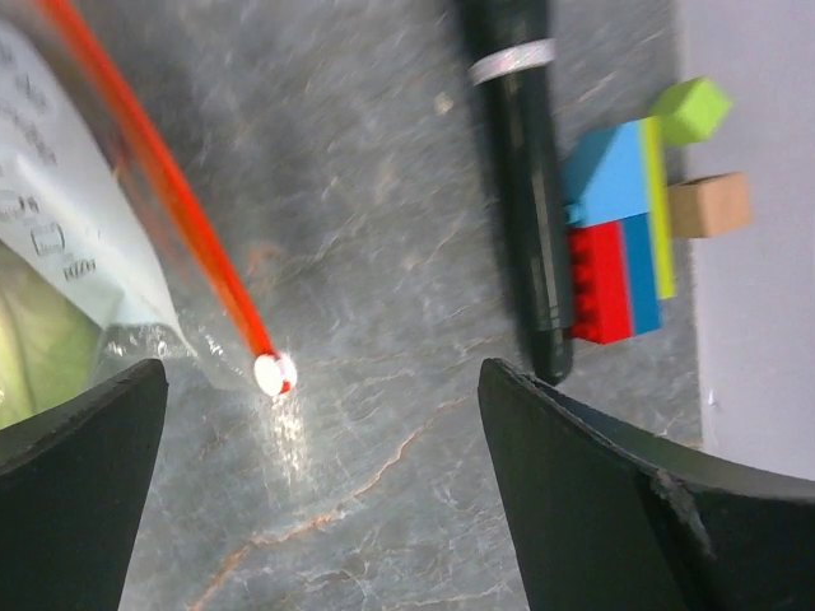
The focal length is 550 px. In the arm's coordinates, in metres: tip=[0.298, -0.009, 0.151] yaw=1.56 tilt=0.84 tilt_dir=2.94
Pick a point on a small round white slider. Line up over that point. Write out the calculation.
Small round white slider: pixel (273, 372)
Spot straight below the gripper: (272, 322)
Offset right in the picture ~ 0.000 m
Offset up in the picture ~ -0.026 m
Picture right, in the arm's axes = (cos(yaw), sin(yaw)) = (cos(1.56), sin(1.56)) = (0.011, 1.000)
Picture up, in the arm's axes = (-sin(yaw), cos(yaw)) = (-1.000, 0.011)
Move = offset right * picture right + offset up * picture up = 0.000 * (0.011, 1.000) + (-0.026) * (-1.000, 0.011) = (0.026, 0.000) m
New position = tip + move = (0.298, -0.009) + (0.026, 0.000) = (0.324, -0.009) m
Length of the move = sqrt(0.026**2 + 0.000**2) = 0.026 m
Already lined up (within 0.02 m)? 0.026 >= 0.02, so no
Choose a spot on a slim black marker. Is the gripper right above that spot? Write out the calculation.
Slim black marker: pixel (530, 191)
Spot straight below the gripper: (272, 322)
Offset right in the picture ~ 0.125 m
Offset up in the picture ~ 0.066 m
Picture right, in the arm's axes = (cos(yaw), sin(yaw)) = (cos(1.56), sin(1.56)) = (0.011, 1.000)
Picture up, in the arm's axes = (-sin(yaw), cos(yaw)) = (-1.000, 0.011)
Move = offset right * picture right + offset up * picture up = 0.125 * (0.011, 1.000) + 0.066 * (-1.000, 0.011) = (-0.065, 0.126) m
New position = tip + move = (0.298, -0.009) + (-0.065, 0.126) = (0.233, 0.117) m
Length of the move = sqrt((-0.065)**2 + 0.126**2) = 0.142 m
Lined up (within 0.02 m)? 0.142 >= 0.02, so no
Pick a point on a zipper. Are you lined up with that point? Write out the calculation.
Zipper: pixel (162, 167)
Spot straight below the gripper: (272, 322)
Offset right in the picture ~ -0.053 m
Offset up in the picture ~ 0.076 m
Picture right, in the arm's axes = (cos(yaw), sin(yaw)) = (cos(1.56), sin(1.56)) = (0.011, 1.000)
Picture up, in the arm's axes = (-sin(yaw), cos(yaw)) = (-1.000, 0.011)
Move = offset right * picture right + offset up * picture up = -0.053 * (0.011, 1.000) + 0.076 * (-1.000, 0.011) = (-0.077, -0.052) m
New position = tip + move = (0.298, -0.009) + (-0.077, -0.052) = (0.221, -0.061) m
Length of the move = sqrt((-0.077)**2 + (-0.052)**2) = 0.093 m
Lined up (within 0.02 m)? 0.093 >= 0.02, so no
